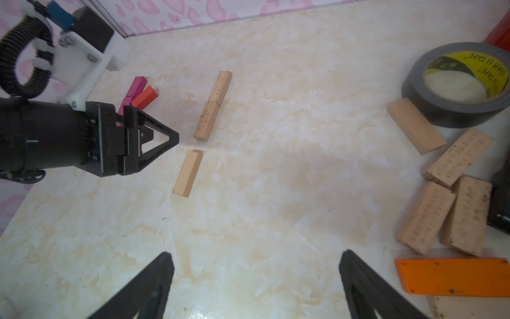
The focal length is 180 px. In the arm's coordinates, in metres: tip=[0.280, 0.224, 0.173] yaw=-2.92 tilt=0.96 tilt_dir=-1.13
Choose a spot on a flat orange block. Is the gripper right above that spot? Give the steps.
Flat orange block: at (452, 276)
Going straight down, the gripper lands at: (290, 258)
Error right in the image ≈ 0.159 m
Error up in the image ≈ -0.011 m
Image right, in the arm's axes = (cos(yaw), sin(yaw)) = (cos(-2.92), sin(-2.92)) = (-0.976, -0.220)
Image up, in the arm's axes = (-sin(yaw), cos(yaw)) = (0.220, -0.976)
Move = error right · image right + error up · image up = 0.159 · (-0.976, -0.220) + (-0.011) · (0.220, -0.976) = (-0.158, -0.024) m
Target = tip + move = (0.280, 0.224) + (-0.158, -0.024) = (0.122, 0.200) m
Distance to move = √((-0.158)² + (-0.024)²) = 0.160 m
Lined up (within 0.02 m)? 0.160 ≥ 0.02, so no
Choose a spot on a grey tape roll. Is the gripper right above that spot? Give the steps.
Grey tape roll: at (456, 82)
Going straight down, the gripper lands at: (290, 258)
Error right in the image ≈ 0.251 m
Error up in the image ≈ 0.211 m
Image right, in the arm's axes = (cos(yaw), sin(yaw)) = (cos(-2.92), sin(-2.92)) = (-0.976, -0.220)
Image up, in the arm's axes = (-sin(yaw), cos(yaw)) = (0.220, -0.976)
Move = error right · image right + error up · image up = 0.251 · (-0.976, -0.220) + 0.211 · (0.220, -0.976) = (-0.199, -0.261) m
Target = tip + move = (0.280, 0.224) + (-0.199, -0.261) = (0.081, -0.037) m
Distance to move = √((-0.199)² + (-0.261)²) = 0.328 m
Lined up (within 0.02 m)? 0.328 ≥ 0.02, so no
